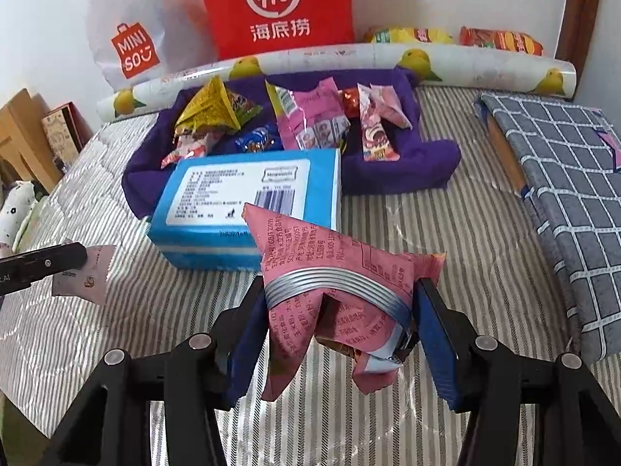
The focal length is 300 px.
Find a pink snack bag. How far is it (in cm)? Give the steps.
Pixel: (311, 120)
Edges: (275, 116), (344, 111)
Apparent size = sqrt((344 - 275)^2 + (116 - 111)^2) = 69 px
Physical size: about 7.0 cm
Distance from the camera = focal length * physical size / apparent size = 300 * 7.0 / 69 = 30.4 cm
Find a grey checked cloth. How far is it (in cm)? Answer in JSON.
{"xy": [599, 180], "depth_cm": 25.7}
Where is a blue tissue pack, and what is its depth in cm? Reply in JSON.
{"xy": [199, 229], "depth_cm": 20.8}
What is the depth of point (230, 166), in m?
0.25
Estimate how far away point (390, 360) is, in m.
0.10
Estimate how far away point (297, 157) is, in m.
0.25
